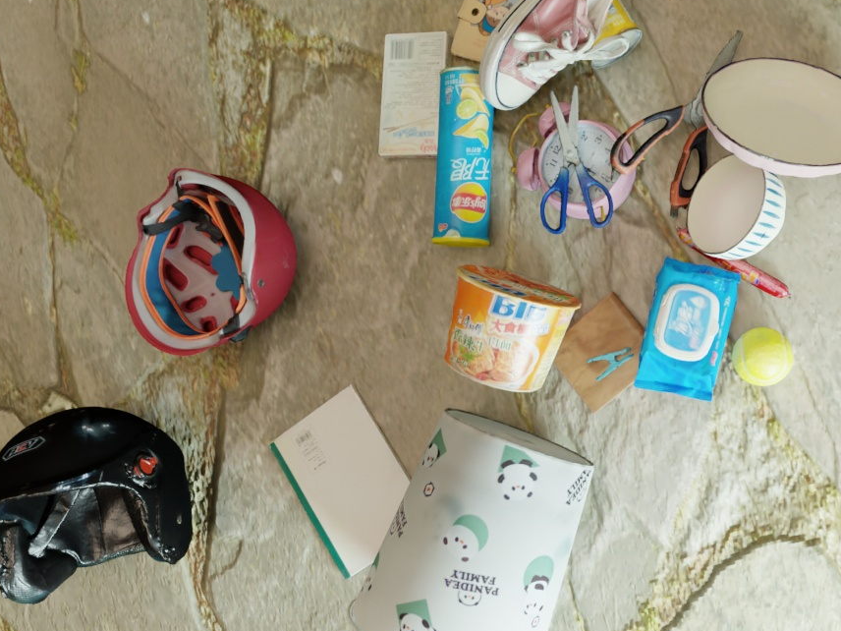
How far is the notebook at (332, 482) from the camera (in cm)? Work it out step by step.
Edge pixels: (291, 427), (373, 562)
True size ≈ 20.6 cm
Size in pixels = √((373 − 291)² + (562 − 427)²) = 158 px
Focal length ≈ 900 px
Depth = focal length × true size ÷ size in pixels = 900 × 20.6 ÷ 158 = 117.3 cm
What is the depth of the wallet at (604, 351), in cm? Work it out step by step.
Edge pixels: (568, 382), (640, 323)
True size ≈ 11.1 cm
Size in pixels = √((640 − 568)² + (382 − 323)²) = 93 px
Depth = focal length × true size ÷ size in pixels = 900 × 11.1 ÷ 93 = 107.4 cm
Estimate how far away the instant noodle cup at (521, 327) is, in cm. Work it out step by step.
Edge pixels: (458, 267), (578, 309)
True size ≈ 14.9 cm
Size in pixels = √((578 − 458)² + (309 − 267)²) = 127 px
Depth = focal length × true size ÷ size in pixels = 900 × 14.9 ÷ 127 = 105.6 cm
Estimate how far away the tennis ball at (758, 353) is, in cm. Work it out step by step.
Edge pixels: (731, 357), (793, 357)
True size ≈ 6.9 cm
Size in pixels = 793 − 731 = 62 px
Depth = focal length × true size ÷ size in pixels = 900 × 6.9 ÷ 62 = 100.2 cm
